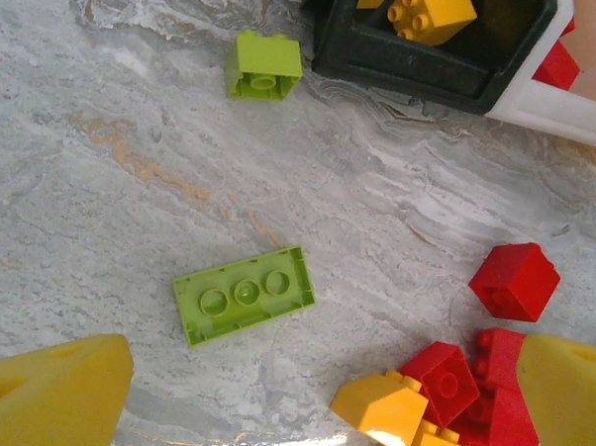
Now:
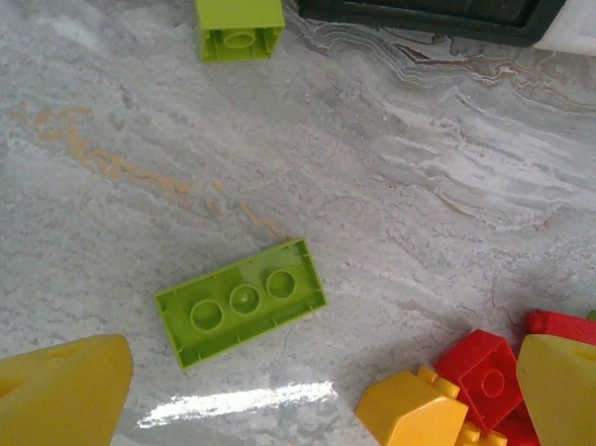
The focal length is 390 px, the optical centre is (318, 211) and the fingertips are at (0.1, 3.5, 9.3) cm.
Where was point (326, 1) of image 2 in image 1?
[333, 62]
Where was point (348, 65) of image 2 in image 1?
[343, 114]
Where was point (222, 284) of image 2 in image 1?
[229, 277]
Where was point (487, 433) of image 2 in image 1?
[442, 428]
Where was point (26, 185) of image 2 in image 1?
[73, 177]
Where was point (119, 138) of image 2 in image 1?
[155, 149]
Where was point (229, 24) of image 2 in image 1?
[259, 69]
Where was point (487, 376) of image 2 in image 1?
[444, 378]
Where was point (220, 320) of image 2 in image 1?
[225, 308]
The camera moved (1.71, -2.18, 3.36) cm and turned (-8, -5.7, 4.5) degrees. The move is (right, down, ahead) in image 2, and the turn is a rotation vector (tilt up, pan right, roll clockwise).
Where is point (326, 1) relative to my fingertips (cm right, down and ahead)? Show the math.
In image 1: (333, 62)
Lens distortion: small
Without the rotation = (333, 62) rotated by (8, 5.7, -4.5) degrees = (360, -8)
Parallax in x = 360 − 326 = 34 px
Pixels from centre = 360 − 318 = 42 px
Depth = (focal length × move right − pixels from centre × move ahead) / parallax = (390 × 1.71 − 42 × 3.36) / 34 = (666.9 − 141.12) / 34 = 525.78 / 34 = 15.5 cm
Right of the camera = (x − centre x) × depth / focal length = (326 − 318) × 15.5 / 390 = 0.3 cm
Down from the camera = (y − centre y) × depth / focal length = (1 − 211) × 15.5 / 390 = -8.3 cm
Offset = (right, down, depth) − fingertips = (0.3, -8.3, 15.5) − (0.1, 3.5, 9.3) = (0.2, -11.8, 6.2) cm
Is that point where the fingertips would close? no
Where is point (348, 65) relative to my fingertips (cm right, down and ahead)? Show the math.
In image 1: (343, 114)
Lens distortion: small
Without the rotation = (343, 114) rotated by (8, 5.7, -4.5) degrees = (374, 49)
Parallax in x = 374 − 348 = 26 px
Pixels from centre = 374 − 318 = 56 px
Depth = (focal length × move right − pixels from centre × move ahead) / parallax = (390 × 1.71 − 56 × 3.36) / 26 = (666.9 − 188.16) / 26 = 478.74 / 26 = 18.4 cm
Right of the camera = (x − centre x) × depth / focal length = (348 − 318) × 18.4 / 390 = 1.4 cm
Down from the camera = (y − centre y) × depth / focal length = (65 − 211) × 18.4 / 390 = -6.9 cm
Offset = (right, down, depth) − fingertips = (1.4, -6.9, 18.4) − (0.1, 3.5, 9.3) = (1.3, -10.4, 9.1) cm
Is that point where the fingertips would close? no
